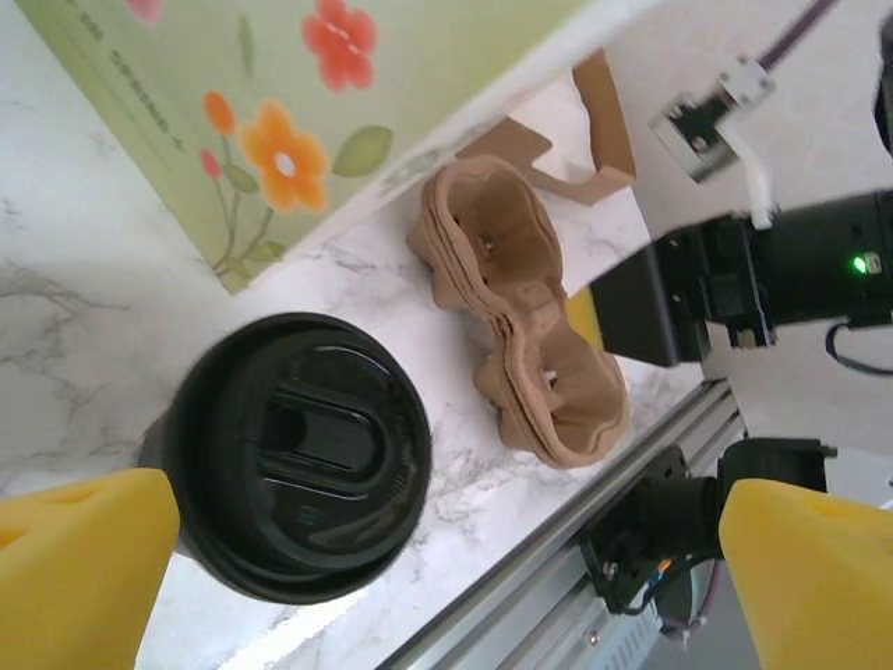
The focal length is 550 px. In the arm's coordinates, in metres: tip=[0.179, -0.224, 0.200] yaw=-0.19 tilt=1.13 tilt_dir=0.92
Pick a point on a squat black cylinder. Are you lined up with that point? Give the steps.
Squat black cylinder: at (289, 443)
Going straight down, the gripper lands at: (273, 524)
Offset right in the picture ~ 0.001 m
Offset up in the picture ~ 0.021 m
Picture right, in the arm's axes = (cos(yaw), sin(yaw)) = (cos(-0.19), sin(-0.19)) = (0.982, -0.189)
Picture up, in the arm's axes = (-sin(yaw), cos(yaw)) = (0.189, 0.982)
Move = offset right * picture right + offset up * picture up = 0.001 * (0.982, -0.189) + 0.021 * (0.189, 0.982) = (0.005, 0.020) m
New position = tip + move = (0.179, -0.224) + (0.005, 0.020) = (0.184, -0.204) m
Distance to move = sqrt(0.005**2 + 0.020**2) = 0.021 m
Lined up (within 0.02 m)? 0.021 >= 0.02, so no
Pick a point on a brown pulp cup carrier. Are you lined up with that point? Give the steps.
Brown pulp cup carrier: at (484, 237)
Going straight down, the gripper lands at: (273, 524)
Offset right in the picture ~ 0.184 m
Offset up in the picture ~ 0.220 m
Picture right, in the arm's axes = (cos(yaw), sin(yaw)) = (cos(-0.19), sin(-0.19)) = (0.982, -0.189)
Picture up, in the arm's axes = (-sin(yaw), cos(yaw)) = (0.189, 0.982)
Move = offset right * picture right + offset up * picture up = 0.184 * (0.982, -0.189) + 0.220 * (0.189, 0.982) = (0.222, 0.181) m
New position = tip + move = (0.179, -0.224) + (0.222, 0.181) = (0.401, -0.043) m
Distance to move = sqrt(0.222**2 + 0.181**2) = 0.286 m
Lined up (within 0.02 m)? 0.286 >= 0.02, so no
